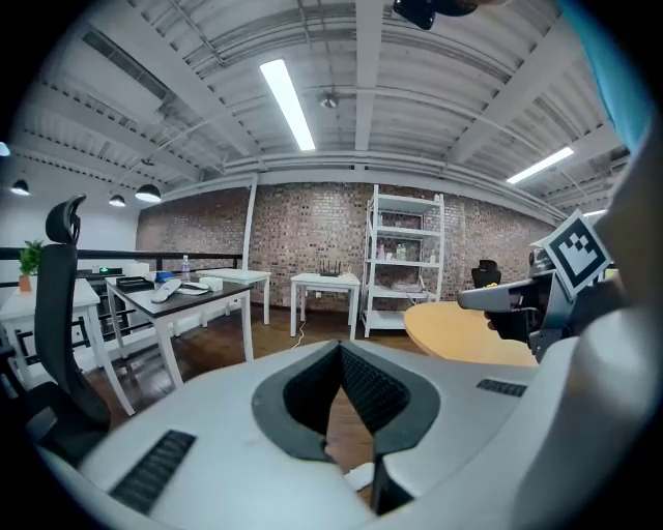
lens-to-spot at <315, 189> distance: 2.58 m
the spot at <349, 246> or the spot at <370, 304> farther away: the spot at <349, 246>
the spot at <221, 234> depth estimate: 2.78 m
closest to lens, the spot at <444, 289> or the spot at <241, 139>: the spot at <241, 139>
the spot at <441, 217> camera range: 1.83 m
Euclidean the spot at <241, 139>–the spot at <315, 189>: 1.46 m
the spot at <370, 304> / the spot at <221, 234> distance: 3.12 m
